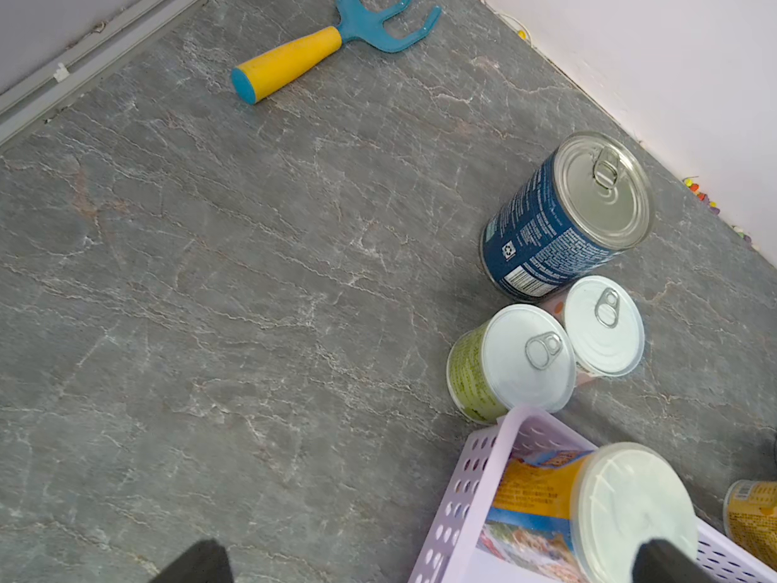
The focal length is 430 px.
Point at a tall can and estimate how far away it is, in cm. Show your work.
Pixel: (580, 212)
Edges: (526, 183), (607, 261)
Size in pixels = sqrt((607 - 526)^2 + (261 - 183)^2) = 112 px
Actual size ≈ 7.6 cm
Distance from the camera = focal length * actual size / size in pixels = 430 * 7.6 / 112 = 29.2 cm
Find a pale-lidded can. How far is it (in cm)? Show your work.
Pixel: (509, 367)
Edges: (446, 374), (572, 350)
Size in pixels = sqrt((572 - 446)^2 + (374 - 350)^2) = 128 px
Actual size ≈ 9.3 cm
Distance from the camera = focal length * actual size / size in pixels = 430 * 9.3 / 128 = 31.2 cm
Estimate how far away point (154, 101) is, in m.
0.312
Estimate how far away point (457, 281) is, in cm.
36.3
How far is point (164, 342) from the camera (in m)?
0.273
